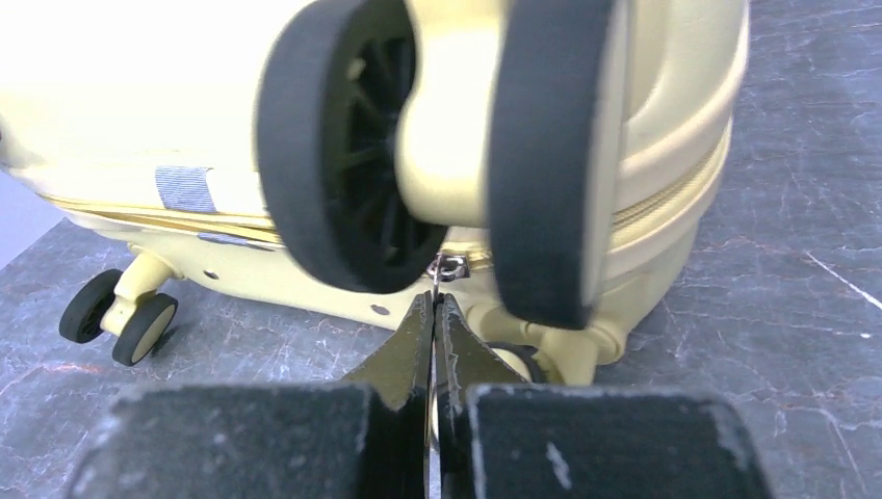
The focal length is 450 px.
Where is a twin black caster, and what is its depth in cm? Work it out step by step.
Location: (96, 304)
Edge pixels: (75, 295), (158, 338)
Apparent size = √((158 - 75)² + (338 - 295)²) = 93 px
Actual size ≈ 6.6 cm
Depth = focal length × actual size / apparent size = 450 × 6.6 / 93 = 31.9 cm
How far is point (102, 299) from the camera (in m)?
0.32
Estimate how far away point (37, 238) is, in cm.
52.4
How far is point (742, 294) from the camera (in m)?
0.23
